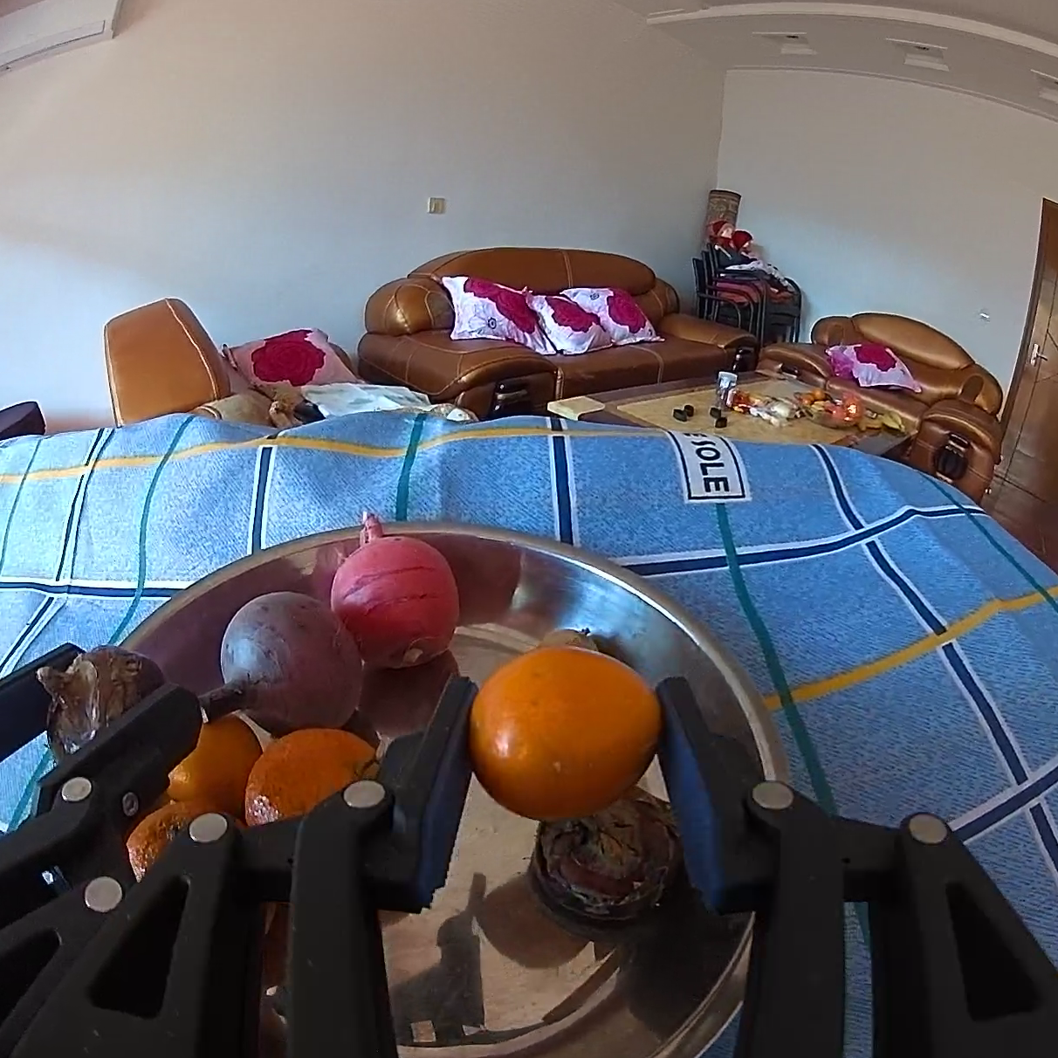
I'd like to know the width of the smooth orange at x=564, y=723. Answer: The smooth orange at x=564, y=723 is roughly 0.036m across.
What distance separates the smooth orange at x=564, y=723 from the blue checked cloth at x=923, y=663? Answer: A string stretched from the smooth orange at x=564, y=723 to the blue checked cloth at x=923, y=663 would measure 0.178m.
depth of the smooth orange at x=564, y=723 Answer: Along the camera's viewing axis, the smooth orange at x=564, y=723 is 0.094m out.
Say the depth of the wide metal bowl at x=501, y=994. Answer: The depth at the wide metal bowl at x=501, y=994 is 0.110m.
